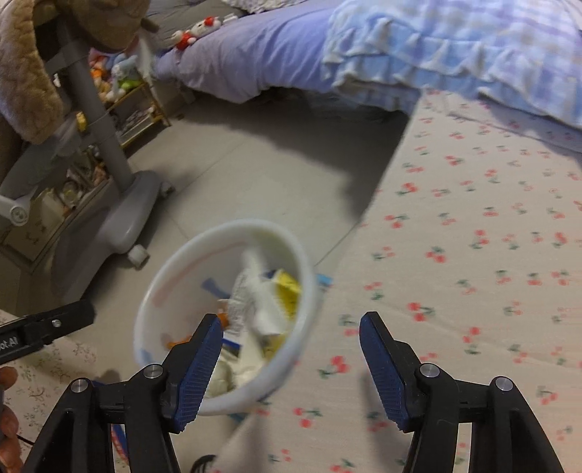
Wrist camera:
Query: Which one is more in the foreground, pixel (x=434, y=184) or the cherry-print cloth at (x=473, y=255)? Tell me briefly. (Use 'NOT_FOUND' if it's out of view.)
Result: Looks like the cherry-print cloth at (x=473, y=255).
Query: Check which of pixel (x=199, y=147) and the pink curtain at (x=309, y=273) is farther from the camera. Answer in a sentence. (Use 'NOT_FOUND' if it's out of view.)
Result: NOT_FOUND
